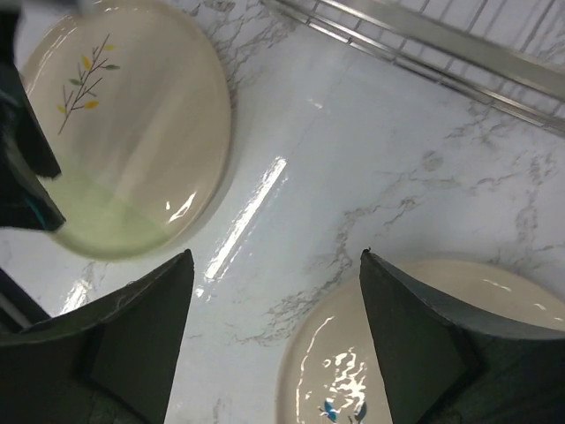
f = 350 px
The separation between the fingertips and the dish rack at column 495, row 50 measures 19.2 centimeters.
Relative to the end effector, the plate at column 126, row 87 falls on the left.
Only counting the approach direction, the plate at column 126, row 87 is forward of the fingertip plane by 18.2 centimeters.
